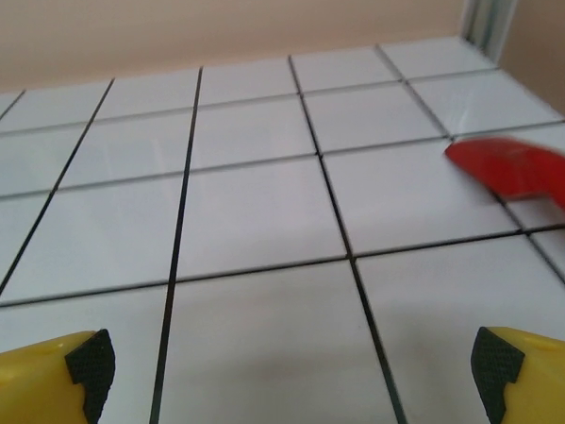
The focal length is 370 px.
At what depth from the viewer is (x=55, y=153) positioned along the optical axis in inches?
12.39

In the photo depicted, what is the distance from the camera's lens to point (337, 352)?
0.550 feet

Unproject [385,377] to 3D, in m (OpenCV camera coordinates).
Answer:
(0.044, 0.070, 0.158)

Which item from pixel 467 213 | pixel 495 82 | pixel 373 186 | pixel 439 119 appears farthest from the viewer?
pixel 495 82

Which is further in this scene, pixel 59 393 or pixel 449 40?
pixel 449 40

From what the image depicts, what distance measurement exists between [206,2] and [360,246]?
347 mm

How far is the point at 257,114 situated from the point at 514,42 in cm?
30.7

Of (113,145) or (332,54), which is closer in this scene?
(113,145)

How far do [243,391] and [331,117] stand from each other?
0.231m

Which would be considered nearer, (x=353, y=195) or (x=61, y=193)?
(x=353, y=195)

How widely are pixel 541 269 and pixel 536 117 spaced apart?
0.527 ft

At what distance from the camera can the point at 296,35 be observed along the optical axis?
17.43 inches

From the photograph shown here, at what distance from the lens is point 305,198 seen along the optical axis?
0.245 meters

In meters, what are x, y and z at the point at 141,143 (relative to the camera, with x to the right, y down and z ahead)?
(-0.119, -0.058, 0.315)

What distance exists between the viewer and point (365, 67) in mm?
383

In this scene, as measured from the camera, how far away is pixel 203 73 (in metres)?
0.410

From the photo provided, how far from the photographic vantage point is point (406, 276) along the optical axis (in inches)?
7.64

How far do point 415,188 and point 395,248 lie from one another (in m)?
0.056

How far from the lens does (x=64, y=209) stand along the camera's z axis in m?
0.260

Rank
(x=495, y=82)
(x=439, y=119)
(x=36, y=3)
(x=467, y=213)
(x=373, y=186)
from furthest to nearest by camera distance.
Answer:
(x=36, y=3), (x=495, y=82), (x=439, y=119), (x=373, y=186), (x=467, y=213)

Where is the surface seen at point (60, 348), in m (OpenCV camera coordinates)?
(-0.047, 0.029, 0.079)

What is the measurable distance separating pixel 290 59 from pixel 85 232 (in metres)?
0.290

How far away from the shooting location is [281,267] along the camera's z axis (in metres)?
0.207
